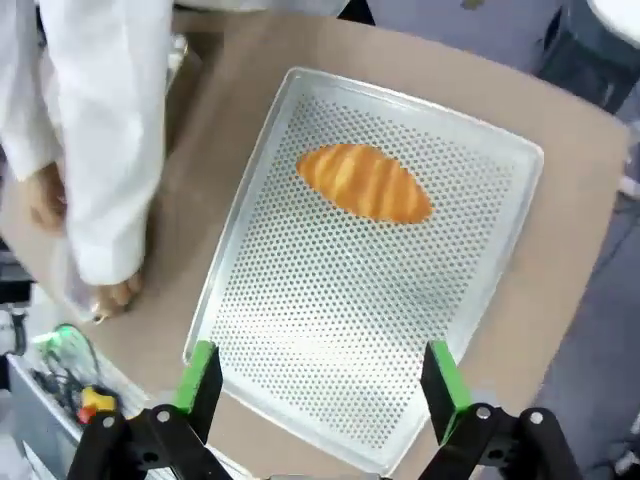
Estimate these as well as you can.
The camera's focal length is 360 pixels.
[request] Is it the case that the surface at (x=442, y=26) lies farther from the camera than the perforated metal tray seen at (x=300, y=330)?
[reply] Yes.
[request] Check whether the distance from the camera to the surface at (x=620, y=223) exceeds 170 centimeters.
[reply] No.
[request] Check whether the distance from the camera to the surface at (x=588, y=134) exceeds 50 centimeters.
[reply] No.
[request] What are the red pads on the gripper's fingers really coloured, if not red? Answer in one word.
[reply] Green
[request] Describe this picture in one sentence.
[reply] A croissant lies on a perforated metal tray on a brown table, with a person in white sleeves at the left and a gripper's fingers at the bottom.
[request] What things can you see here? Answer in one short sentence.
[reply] I can see a croissant, a perforated metal tray, a brown table, a person's arms in white sleeves and two gripper fingers.
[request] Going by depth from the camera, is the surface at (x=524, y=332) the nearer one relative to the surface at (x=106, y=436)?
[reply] No.
